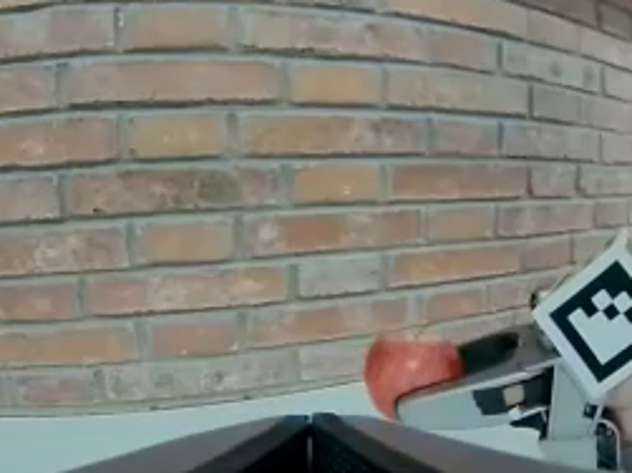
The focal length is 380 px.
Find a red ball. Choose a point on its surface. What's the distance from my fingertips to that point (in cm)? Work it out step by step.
Where the fingertips would meet: pixel (336, 416), depth: about 11.0 cm
Red ball: pixel (401, 368), depth: about 27.0 cm
Forward = object depth - fingertip depth = 27.0 - 11.0 = 16.0 cm
Right of the fingertips: about 6.0 cm
Down from the fingertips: about 4.0 cm
Straight-line distance = sqrt(forward^2 + right^2 + down^2) = sqrt(16.0^2 + 6.0^2 + 4.0^2) = 17.5 cm
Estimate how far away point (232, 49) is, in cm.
38.1
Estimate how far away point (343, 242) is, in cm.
46.6
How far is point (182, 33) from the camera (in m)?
0.363
